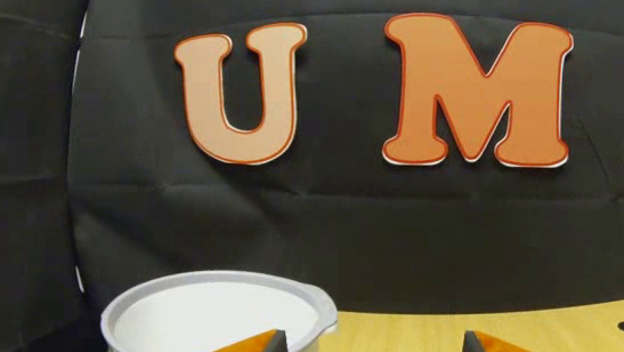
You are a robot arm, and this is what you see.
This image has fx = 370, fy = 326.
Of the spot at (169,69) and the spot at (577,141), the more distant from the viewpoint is the spot at (169,69).
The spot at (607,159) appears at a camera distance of 19.7 in.
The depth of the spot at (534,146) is 20.8 in.
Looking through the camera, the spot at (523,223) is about 22.5 in away.
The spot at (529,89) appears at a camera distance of 20.6 in.
